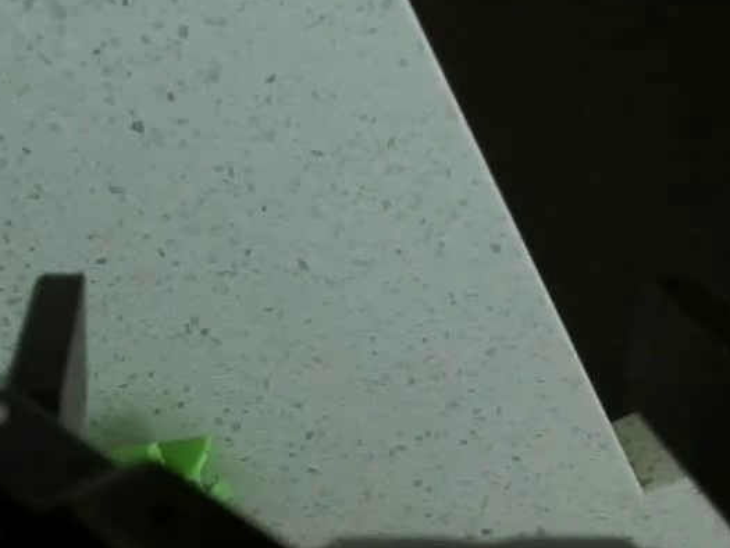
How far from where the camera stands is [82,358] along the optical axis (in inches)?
5.68

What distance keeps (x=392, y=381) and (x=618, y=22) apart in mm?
380

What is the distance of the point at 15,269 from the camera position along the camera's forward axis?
0.279 metres

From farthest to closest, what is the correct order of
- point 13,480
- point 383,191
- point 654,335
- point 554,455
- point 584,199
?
point 584,199
point 554,455
point 383,191
point 654,335
point 13,480

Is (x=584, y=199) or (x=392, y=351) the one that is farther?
(x=584, y=199)

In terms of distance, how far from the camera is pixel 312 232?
0.952 feet

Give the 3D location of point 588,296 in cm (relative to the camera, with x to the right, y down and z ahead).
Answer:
(9.1, 0.9, 45.8)

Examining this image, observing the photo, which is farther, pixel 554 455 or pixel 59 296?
pixel 554 455

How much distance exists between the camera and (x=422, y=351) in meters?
0.321

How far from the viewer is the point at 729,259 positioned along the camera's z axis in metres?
0.444

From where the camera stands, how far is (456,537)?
368 mm

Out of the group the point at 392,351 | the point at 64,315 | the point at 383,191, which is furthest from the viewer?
the point at 392,351

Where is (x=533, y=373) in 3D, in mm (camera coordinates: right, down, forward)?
(50, 30, 333)

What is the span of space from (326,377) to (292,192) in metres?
0.067

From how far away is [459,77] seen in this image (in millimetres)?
656

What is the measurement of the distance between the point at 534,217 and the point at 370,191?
24.1 centimetres

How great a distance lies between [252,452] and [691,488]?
149mm

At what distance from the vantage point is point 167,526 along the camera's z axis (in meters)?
0.090

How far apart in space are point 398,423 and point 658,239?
7.29 inches

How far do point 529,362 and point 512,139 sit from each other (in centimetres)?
26.9

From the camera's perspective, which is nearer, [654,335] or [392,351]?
[654,335]

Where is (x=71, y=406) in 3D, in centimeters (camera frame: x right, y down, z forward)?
(-3.9, 1.8, 13.3)

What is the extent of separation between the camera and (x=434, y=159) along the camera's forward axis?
28.5cm
